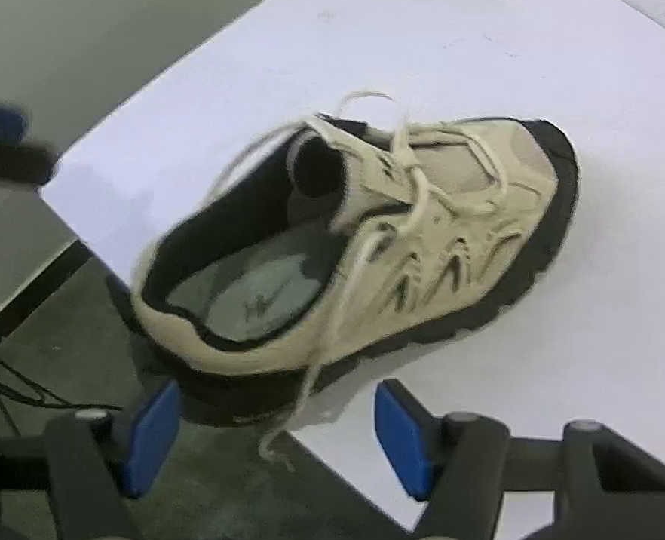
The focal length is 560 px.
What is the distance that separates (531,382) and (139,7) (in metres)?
0.67

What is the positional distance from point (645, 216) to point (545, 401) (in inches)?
5.97

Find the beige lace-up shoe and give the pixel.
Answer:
(361, 249)

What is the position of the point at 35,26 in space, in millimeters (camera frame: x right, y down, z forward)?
(-367, -313, 585)

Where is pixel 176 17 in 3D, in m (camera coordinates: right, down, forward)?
(-0.210, -0.354, 0.703)

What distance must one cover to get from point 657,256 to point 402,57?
0.23m

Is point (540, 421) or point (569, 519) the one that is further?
point (540, 421)

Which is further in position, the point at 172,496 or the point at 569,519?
the point at 172,496

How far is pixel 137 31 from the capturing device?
2.287 ft

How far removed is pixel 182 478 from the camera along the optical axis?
28.66 inches

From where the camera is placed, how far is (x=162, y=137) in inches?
14.50

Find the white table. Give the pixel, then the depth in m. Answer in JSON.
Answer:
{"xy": [602, 83], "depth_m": 0.388}

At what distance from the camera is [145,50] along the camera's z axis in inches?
28.88

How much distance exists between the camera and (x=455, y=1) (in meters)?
0.43

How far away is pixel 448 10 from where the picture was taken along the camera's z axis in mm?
425

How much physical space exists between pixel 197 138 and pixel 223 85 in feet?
0.17

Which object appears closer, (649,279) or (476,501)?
(476,501)

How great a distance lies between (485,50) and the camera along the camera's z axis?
15.86 inches

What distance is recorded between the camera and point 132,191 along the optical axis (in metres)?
0.35
